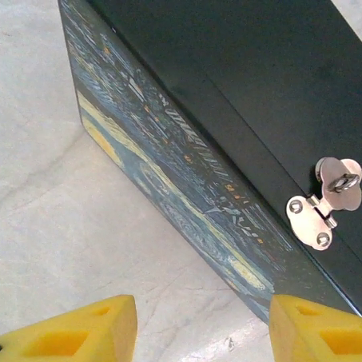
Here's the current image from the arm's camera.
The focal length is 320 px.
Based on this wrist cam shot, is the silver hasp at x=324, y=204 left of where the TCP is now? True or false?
False.
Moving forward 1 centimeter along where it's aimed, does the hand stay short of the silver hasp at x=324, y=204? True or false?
True.
